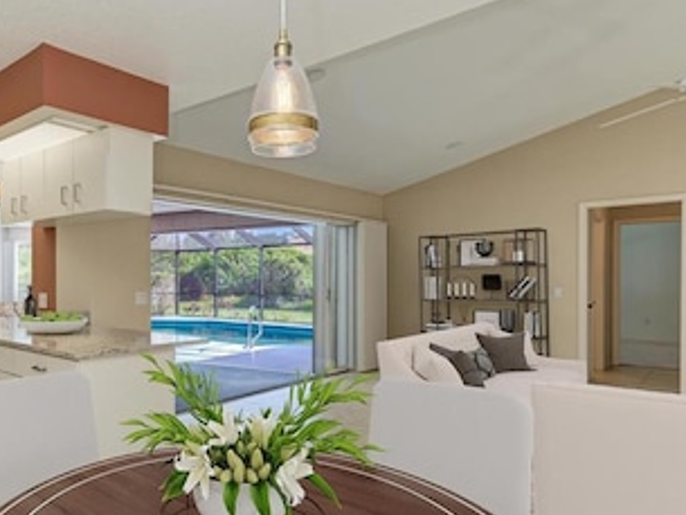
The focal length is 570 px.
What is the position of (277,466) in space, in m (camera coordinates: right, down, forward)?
(-0.14, 0.43, 1.13)

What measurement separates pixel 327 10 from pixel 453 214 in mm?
5640

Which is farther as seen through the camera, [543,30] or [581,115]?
[581,115]

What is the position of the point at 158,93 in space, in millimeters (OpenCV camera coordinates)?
(-1127, -987, 3268)

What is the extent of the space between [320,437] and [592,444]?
1.56 meters

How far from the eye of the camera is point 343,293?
7.84 metres

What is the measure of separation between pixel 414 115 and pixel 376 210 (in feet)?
8.72

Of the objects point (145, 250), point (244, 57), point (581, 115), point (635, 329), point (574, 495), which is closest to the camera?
point (574, 495)

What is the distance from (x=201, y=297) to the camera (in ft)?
37.0

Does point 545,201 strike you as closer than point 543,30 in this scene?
No

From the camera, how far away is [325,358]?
7698 mm

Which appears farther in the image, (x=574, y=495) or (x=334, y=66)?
(x=334, y=66)

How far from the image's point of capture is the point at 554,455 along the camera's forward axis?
2504 mm

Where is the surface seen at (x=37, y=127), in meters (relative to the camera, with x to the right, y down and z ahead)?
(-1.70, -0.73, 2.86)

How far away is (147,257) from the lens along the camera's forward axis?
4360 millimetres

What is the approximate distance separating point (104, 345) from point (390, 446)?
6.01 ft

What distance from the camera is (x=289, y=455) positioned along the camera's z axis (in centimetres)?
115

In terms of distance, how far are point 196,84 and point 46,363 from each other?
6.13 ft

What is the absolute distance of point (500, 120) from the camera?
6.63 metres

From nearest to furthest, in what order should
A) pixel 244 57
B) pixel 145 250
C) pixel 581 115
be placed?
pixel 244 57 → pixel 145 250 → pixel 581 115

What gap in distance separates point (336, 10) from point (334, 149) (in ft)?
11.9

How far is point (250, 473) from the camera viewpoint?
1.10 m

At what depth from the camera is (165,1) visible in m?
2.38
